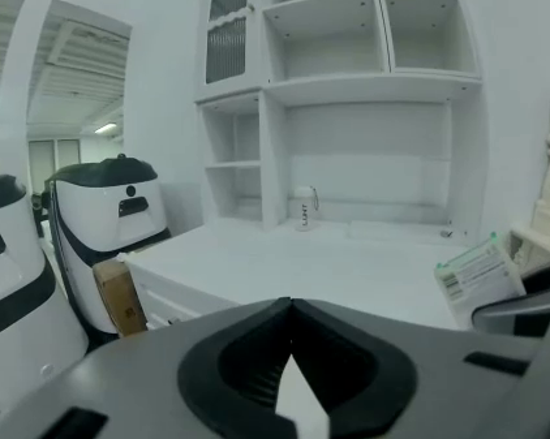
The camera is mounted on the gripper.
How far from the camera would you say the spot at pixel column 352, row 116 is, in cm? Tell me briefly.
I'd estimate 71 centimetres.
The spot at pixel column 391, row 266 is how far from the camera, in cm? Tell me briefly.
Maybe 44 centimetres.
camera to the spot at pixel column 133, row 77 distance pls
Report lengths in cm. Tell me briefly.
The camera is 121 centimetres from the spot at pixel column 133, row 77.
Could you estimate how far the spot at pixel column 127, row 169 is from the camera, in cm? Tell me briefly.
It's 85 centimetres away.
